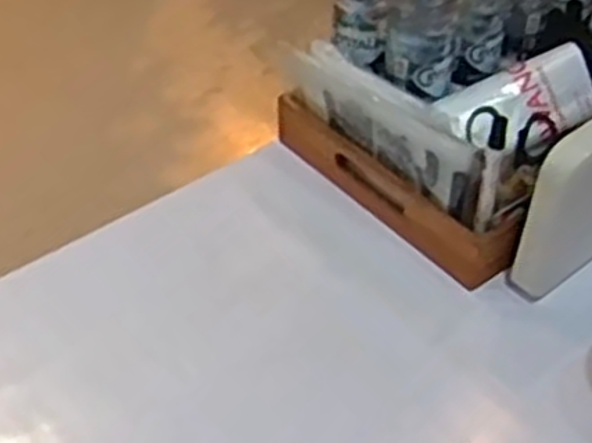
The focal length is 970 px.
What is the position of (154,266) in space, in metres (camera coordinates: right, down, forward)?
(-0.123, 0.040, 0.860)

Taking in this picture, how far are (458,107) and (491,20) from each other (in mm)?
90

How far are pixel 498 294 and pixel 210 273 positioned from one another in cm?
25.1

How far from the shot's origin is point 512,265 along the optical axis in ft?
2.669

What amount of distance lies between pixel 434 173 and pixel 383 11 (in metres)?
0.147

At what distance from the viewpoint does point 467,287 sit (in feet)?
2.735

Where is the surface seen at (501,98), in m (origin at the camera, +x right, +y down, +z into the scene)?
(0.181, -0.108, 0.849)

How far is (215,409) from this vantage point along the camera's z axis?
2.439ft

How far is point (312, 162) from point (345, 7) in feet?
0.508

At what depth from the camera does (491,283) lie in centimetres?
82.9

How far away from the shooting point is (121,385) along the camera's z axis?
759 mm

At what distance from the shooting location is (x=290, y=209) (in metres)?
0.898

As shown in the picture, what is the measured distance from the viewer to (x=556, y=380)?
75.6 cm

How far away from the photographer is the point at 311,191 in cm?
91.9

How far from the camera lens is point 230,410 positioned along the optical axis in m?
0.741

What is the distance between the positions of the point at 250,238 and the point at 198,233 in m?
0.050

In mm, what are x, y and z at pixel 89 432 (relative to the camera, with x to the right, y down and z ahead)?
(-152, 156, 720)
